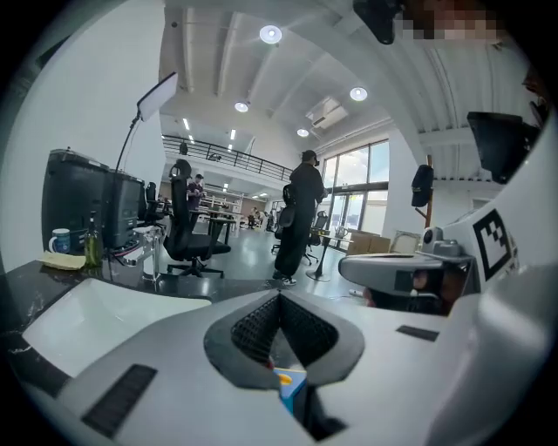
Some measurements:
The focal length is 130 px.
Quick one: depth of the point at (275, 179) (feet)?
21.3 ft.
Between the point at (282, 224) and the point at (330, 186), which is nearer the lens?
The point at (282, 224).
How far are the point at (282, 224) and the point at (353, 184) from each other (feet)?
15.5 ft.
